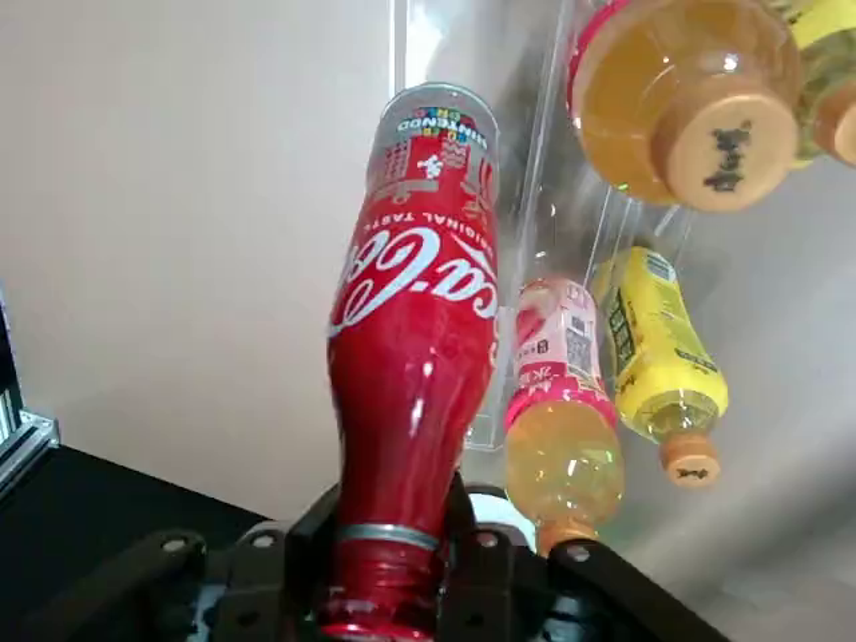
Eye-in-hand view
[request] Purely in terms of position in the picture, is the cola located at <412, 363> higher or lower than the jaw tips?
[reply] higher
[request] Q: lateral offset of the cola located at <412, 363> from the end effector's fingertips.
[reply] 0.4 centimetres right
